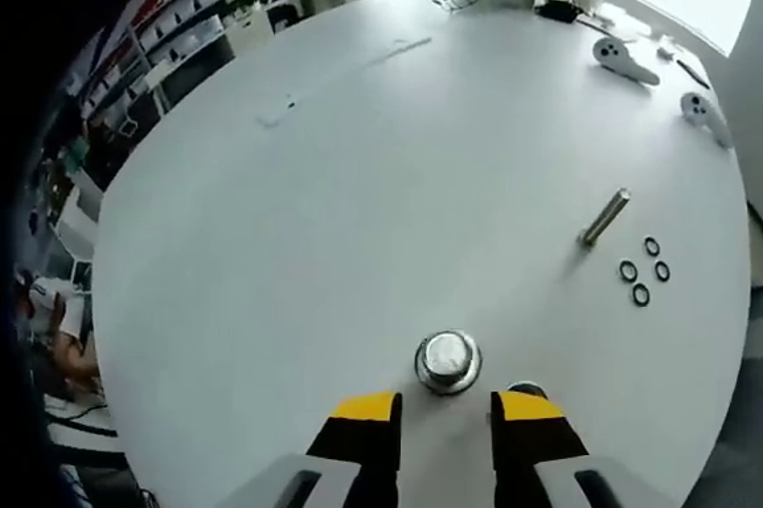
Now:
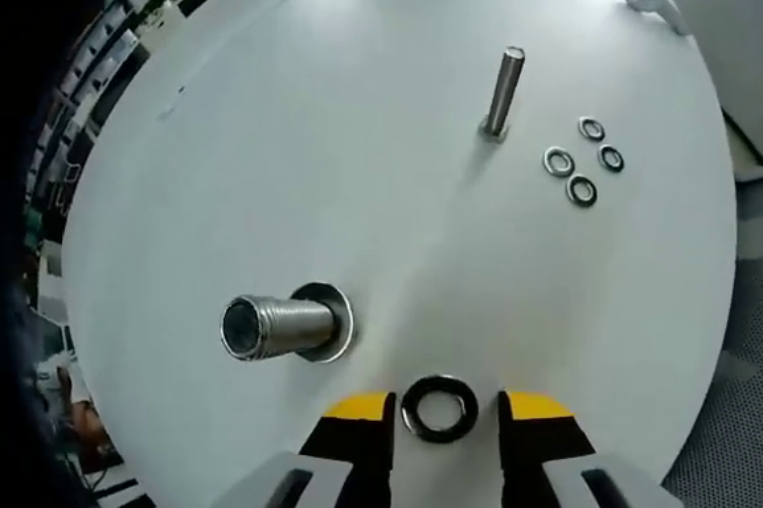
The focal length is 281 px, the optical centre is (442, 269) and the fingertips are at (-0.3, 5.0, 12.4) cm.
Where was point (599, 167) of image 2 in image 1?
[653, 277]
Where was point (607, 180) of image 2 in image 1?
[657, 287]
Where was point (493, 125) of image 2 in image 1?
[589, 237]
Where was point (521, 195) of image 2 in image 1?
[598, 293]
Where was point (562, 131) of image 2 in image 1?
[632, 245]
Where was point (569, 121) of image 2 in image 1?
[637, 238]
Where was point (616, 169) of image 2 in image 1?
[664, 280]
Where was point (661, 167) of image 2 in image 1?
[696, 279]
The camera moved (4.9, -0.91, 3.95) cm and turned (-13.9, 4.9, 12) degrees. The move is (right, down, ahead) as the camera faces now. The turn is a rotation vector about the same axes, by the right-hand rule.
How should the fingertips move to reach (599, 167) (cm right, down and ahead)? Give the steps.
Match in image 1: (653, 277)
Lens distortion: too large to triangulate
Depth by eye ~ 13.9 cm
Right of the camera ~ 9.3 cm
Down from the camera ~ -6.0 cm
From the fingertips = (right, down, depth) - fingertips = (9.3, -6.0, 13.9) - (-0.3, 5.0, 12.4) = (9.6, -11.0, 1.5) cm
Between the fingers? no
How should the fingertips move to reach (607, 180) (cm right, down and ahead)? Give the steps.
Match in image 1: (657, 287)
Lens distortion: too large to triangulate
Depth by eye ~ 13.8 cm
Right of the camera ~ 9.7 cm
Down from the camera ~ -5.2 cm
From the fingertips = (right, down, depth) - fingertips = (9.7, -5.2, 13.8) - (-0.3, 5.0, 12.4) = (10.0, -10.2, 1.4) cm
Between the fingers? no
